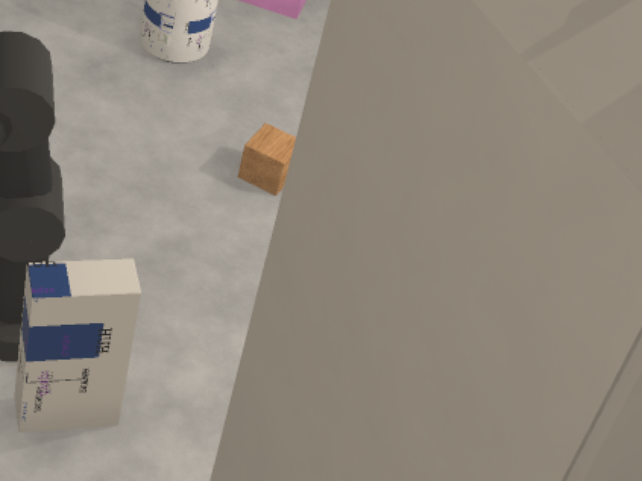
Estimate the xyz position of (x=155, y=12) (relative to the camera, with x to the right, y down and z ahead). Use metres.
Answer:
(-0.192, -0.264, 1.644)

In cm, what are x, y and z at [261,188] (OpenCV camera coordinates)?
(-6.5, -5.7, 155.8)

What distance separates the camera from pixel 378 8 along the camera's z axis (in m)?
0.804

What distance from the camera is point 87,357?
1.213 m

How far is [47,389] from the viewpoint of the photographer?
1230 millimetres

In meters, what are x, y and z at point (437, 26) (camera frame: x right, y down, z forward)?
(0.062, -0.114, 0.754)

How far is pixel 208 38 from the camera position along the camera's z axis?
168.8 centimetres

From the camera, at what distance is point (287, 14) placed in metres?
1.804

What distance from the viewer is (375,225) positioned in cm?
85.4

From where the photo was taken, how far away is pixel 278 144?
5.061 feet

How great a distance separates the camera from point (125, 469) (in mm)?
1258

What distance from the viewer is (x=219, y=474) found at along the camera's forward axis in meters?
1.156
